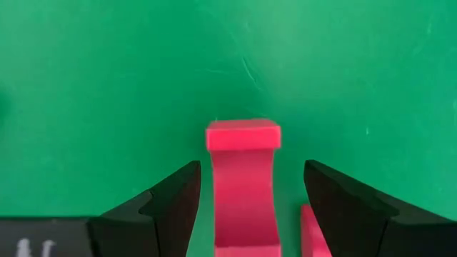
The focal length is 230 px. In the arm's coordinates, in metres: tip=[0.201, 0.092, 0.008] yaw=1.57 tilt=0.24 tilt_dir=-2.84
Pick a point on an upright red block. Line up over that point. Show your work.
Upright red block: at (243, 154)
Going straight down, the gripper lands at: (251, 168)
Gap right in the picture ~ -0.004 m
Gap up in the picture ~ 0.012 m
Picture right, in the arm's axes = (cos(yaw), sin(yaw)) = (cos(1.57), sin(1.57)) = (0.001, 1.000)
Picture up, in the arm's axes = (-sin(yaw), cos(yaw)) = (-1.000, 0.001)
Move = gap right * picture right + gap up * picture up = -0.004 * (0.001, 1.000) + 0.012 * (-1.000, 0.001) = (-0.012, -0.004) m
New position = tip + move = (0.201, 0.092) + (-0.012, -0.004) = (0.189, 0.088) m
Distance to move = sqrt((-0.012)**2 + (-0.004)**2) = 0.013 m
Lined up before moving (within 0.02 m)? 0.013 < 0.02, so yes
